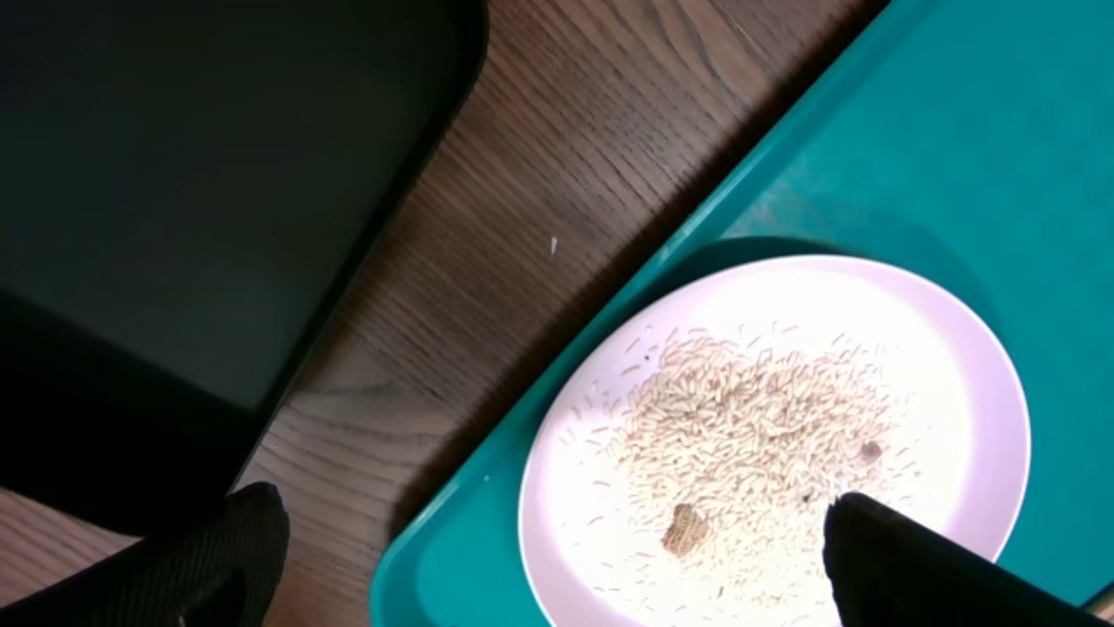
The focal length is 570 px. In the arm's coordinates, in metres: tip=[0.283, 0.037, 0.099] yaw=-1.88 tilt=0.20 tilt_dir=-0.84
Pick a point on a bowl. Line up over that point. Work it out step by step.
Bowl: at (841, 296)
Spot straight below the gripper: (527, 325)
Error right in the image ≈ 0.104 m
Error up in the image ≈ 0.012 m
Image right, in the arm's axes = (cos(yaw), sin(yaw)) = (cos(-1.88), sin(-1.88)) = (-0.304, -0.953)
Image up, in the arm's axes = (-sin(yaw), cos(yaw)) = (0.953, -0.304)
Move = error right · image right + error up · image up = 0.104 · (-0.304, -0.953) + 0.012 · (0.953, -0.304) = (-0.020, -0.103) m
Goal = tip + move = (0.283, 0.037) + (-0.020, -0.103) = (0.263, -0.066) m
Distance to move = √((-0.020)² + (-0.103)²) = 0.105 m
Lined up to begin with (within 0.02 m)? 0.105 ≥ 0.02, so no
